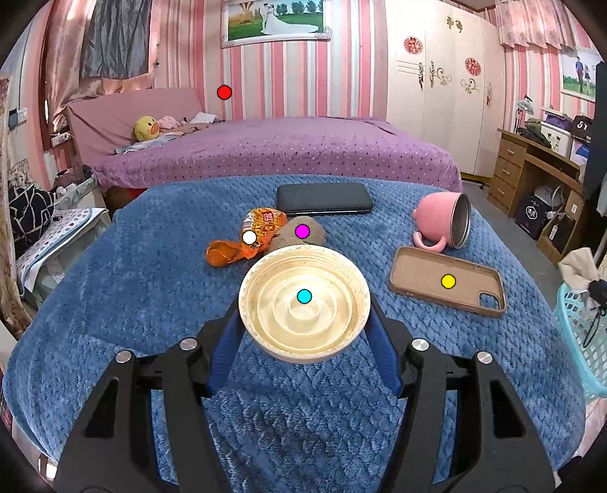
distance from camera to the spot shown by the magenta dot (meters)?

Roughly 0.265 meters.

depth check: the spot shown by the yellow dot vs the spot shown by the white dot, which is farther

The spot shown by the white dot.

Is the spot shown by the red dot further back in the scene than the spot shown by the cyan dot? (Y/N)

Y.

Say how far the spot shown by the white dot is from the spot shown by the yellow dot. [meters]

Roughly 0.257 meters.

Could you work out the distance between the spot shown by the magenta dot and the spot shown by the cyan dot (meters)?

Roughly 0.160 meters.

